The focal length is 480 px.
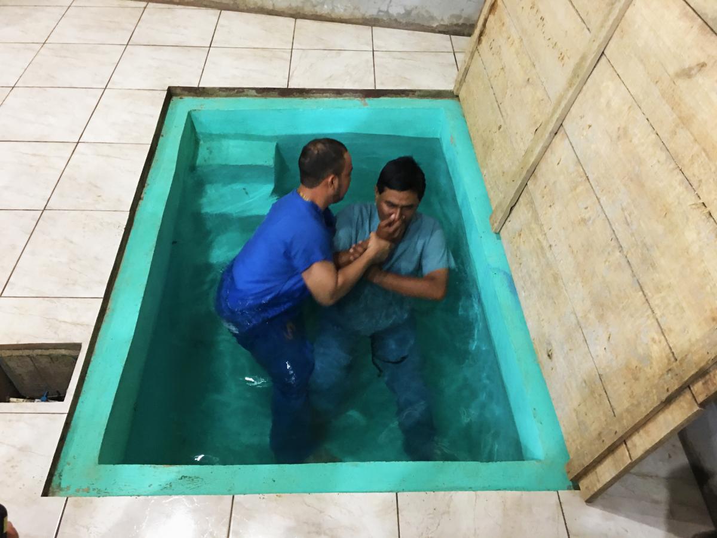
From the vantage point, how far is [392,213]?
1843mm

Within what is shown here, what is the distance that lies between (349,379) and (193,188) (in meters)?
1.45

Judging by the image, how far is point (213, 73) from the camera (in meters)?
2.97

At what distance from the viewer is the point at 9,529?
1.06 m

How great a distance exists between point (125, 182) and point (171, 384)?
39.5 inches

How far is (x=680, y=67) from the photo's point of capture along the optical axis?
49.0 inches

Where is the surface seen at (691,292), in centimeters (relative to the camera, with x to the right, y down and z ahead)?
(81, 6, 115)

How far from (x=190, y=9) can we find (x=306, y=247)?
277 centimetres

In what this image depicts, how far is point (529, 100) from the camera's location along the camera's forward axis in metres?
2.03

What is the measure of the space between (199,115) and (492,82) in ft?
5.46

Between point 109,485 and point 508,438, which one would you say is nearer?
point 109,485

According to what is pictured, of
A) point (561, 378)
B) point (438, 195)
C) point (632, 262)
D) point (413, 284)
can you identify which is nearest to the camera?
point (632, 262)

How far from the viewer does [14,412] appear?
5.14 ft

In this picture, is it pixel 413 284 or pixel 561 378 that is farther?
pixel 413 284

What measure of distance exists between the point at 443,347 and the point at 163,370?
1.27 m

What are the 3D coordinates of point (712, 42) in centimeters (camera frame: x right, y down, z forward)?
(86, -55, 116)

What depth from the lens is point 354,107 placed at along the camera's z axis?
287 centimetres

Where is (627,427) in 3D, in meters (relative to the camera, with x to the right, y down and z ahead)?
(0.73, 0.43, 1.29)

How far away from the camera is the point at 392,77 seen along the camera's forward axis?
306cm

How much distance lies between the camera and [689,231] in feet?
3.84

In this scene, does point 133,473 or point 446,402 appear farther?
point 446,402

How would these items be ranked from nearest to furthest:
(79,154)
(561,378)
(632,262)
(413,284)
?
(632,262)
(561,378)
(413,284)
(79,154)

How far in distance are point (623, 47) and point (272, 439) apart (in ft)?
6.02
